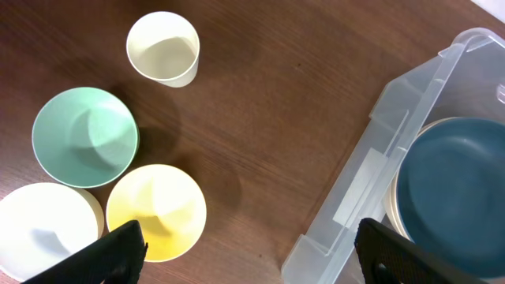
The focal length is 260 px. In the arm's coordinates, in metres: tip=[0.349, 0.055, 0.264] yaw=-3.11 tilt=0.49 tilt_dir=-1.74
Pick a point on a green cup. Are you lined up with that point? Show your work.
Green cup: at (84, 133)
Spot straight below the gripper: (231, 171)
Offset right in the image ≈ -0.202 m
Offset up in the image ≈ 0.050 m
Image right, in the arm's axes = (cos(yaw), sin(yaw)) = (cos(-3.11), sin(-3.11)) = (-1.000, -0.032)
Image up, in the arm's axes = (-sin(yaw), cos(yaw)) = (0.032, -1.000)
Move = offset right · image right + offset up · image up = -0.202 · (-1.000, -0.032) + 0.050 · (0.032, -1.000) = (0.204, -0.044) m
Target = tip + move = (0.349, 0.055) + (0.204, -0.044) = (0.553, 0.011) m
Length of the move = √(0.204² + (-0.044)²) = 0.209 m
Lined up (within 0.02 m)? 0.209 ≥ 0.02, so no
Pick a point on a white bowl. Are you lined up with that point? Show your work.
White bowl: at (51, 213)
Spot straight below the gripper: (231, 171)
Offset right in the image ≈ -0.241 m
Offset up in the image ≈ -0.056 m
Image right, in the arm's axes = (cos(yaw), sin(yaw)) = (cos(-3.11), sin(-3.11)) = (-1.000, -0.032)
Image up, in the arm's axes = (-sin(yaw), cos(yaw)) = (0.032, -1.000)
Move = offset right · image right + offset up · image up = -0.241 · (-1.000, -0.032) + (-0.056) · (0.032, -1.000) = (0.239, 0.064) m
Target = tip + move = (0.349, 0.055) + (0.239, 0.064) = (0.588, 0.119) m
Length of the move = √(0.239² + 0.064²) = 0.247 m
Lined up (within 0.02 m)? 0.247 ≥ 0.02, so no
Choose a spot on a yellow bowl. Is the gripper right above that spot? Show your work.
Yellow bowl: at (156, 196)
Spot straight below the gripper: (231, 171)
Offset right in the image ≈ -0.104 m
Offset up in the image ≈ -0.036 m
Image right, in the arm's axes = (cos(yaw), sin(yaw)) = (cos(-3.11), sin(-3.11)) = (-1.000, -0.032)
Image up, in the arm's axes = (-sin(yaw), cos(yaw)) = (0.032, -1.000)
Move = offset right · image right + offset up · image up = -0.104 · (-1.000, -0.032) + (-0.036) · (0.032, -1.000) = (0.103, 0.039) m
Target = tip + move = (0.349, 0.055) + (0.103, 0.039) = (0.452, 0.094) m
Length of the move = √(0.103² + 0.039²) = 0.110 m
Lined up (within 0.02 m)? 0.110 ≥ 0.02, so no
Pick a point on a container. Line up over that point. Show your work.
Container: at (453, 87)
Spot straight below the gripper: (231, 171)
Offset right in the image ≈ 0.291 m
Offset up in the image ≈ 0.117 m
Image right, in the arm's axes = (cos(yaw), sin(yaw)) = (cos(-3.11), sin(-3.11)) = (-1.000, -0.032)
Image up, in the arm's axes = (-sin(yaw), cos(yaw)) = (0.032, -1.000)
Move = offset right · image right + offset up · image up = 0.291 · (-1.000, -0.032) + 0.117 · (0.032, -1.000) = (-0.287, -0.126) m
Target = tip + move = (0.349, 0.055) + (-0.287, -0.126) = (0.062, -0.071) m
Length of the move = √((-0.287)² + (-0.126)²) = 0.313 m
Lined up before moving (within 0.02 m)? 0.313 ≥ 0.02, so no
